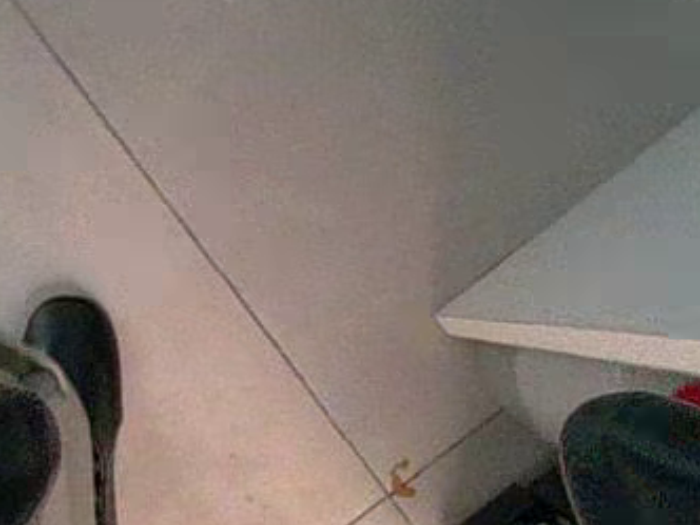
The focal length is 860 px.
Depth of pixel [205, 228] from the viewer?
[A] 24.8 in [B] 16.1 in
[A] 24.8 in
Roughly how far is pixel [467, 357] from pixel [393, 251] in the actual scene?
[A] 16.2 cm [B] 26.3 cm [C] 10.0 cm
[C] 10.0 cm
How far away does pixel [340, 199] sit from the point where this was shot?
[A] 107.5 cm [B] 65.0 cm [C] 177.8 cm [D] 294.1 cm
[B] 65.0 cm
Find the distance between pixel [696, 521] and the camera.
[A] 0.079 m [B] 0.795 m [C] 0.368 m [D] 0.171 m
[A] 0.079 m
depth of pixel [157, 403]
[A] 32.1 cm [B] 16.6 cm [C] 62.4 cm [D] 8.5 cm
[C] 62.4 cm
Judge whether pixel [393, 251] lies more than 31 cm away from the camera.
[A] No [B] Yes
[B] Yes
